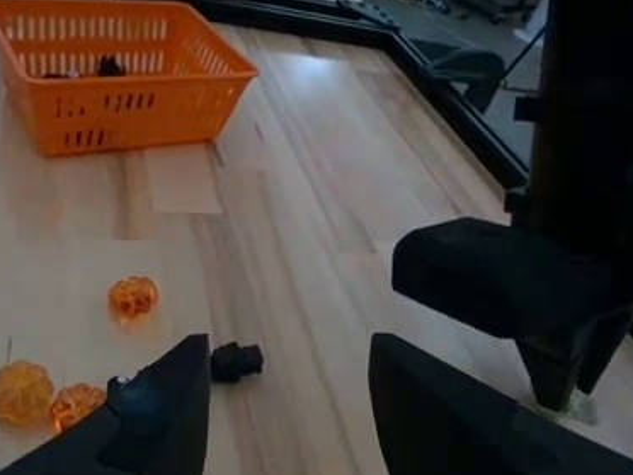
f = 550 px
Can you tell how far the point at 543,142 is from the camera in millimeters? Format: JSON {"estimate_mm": 237}
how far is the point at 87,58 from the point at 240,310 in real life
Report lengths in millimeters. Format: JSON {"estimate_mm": 235}
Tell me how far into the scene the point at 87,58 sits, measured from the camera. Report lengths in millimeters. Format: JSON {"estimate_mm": 387}
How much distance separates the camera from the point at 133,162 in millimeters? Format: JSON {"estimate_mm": 342}
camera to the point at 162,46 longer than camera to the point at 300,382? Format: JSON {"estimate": true}
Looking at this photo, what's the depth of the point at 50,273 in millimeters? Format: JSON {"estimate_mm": 254}
